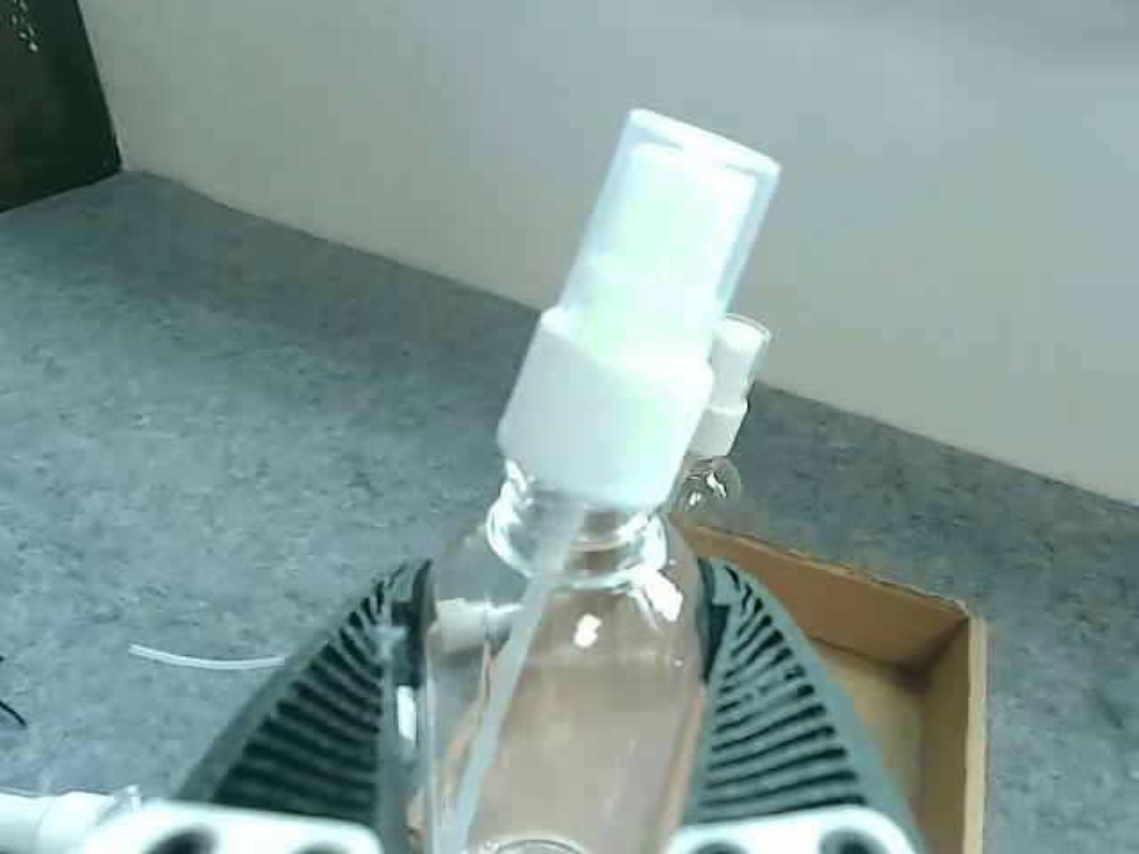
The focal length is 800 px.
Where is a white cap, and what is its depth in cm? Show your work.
Pixel: (614, 378)
Edges: (565, 286), (709, 340)
Span in pixels = √((709 − 565)² + (340 − 286)²) = 154 px
Physical span ≈ 1.9 cm
Depth = focal length × physical span ÷ span in pixels = 800 × 1.9 ÷ 154 = 9.9 cm
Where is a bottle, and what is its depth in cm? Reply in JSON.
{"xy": [709, 488], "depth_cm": 27.2}
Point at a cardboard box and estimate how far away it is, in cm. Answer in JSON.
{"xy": [903, 648], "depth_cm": 31.7}
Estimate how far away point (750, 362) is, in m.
0.243
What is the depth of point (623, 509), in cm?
10.4
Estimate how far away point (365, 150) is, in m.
0.545
